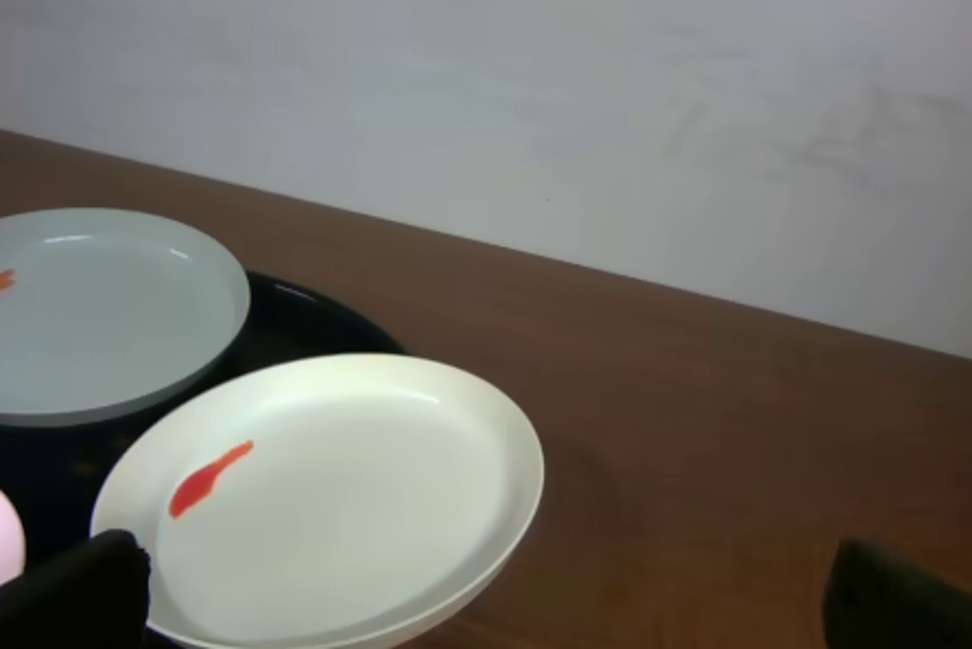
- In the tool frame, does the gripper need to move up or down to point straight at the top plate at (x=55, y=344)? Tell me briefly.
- Shift down.
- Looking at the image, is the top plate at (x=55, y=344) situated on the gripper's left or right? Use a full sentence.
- To bring the tool in line with the top plate at (x=55, y=344), nudge it left.
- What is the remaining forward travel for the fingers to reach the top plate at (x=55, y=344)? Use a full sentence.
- Measured along the approach axis, the fingertips are short of the top plate at (x=55, y=344) by 28.4 centimetres.
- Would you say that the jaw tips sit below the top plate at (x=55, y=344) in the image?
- Yes.
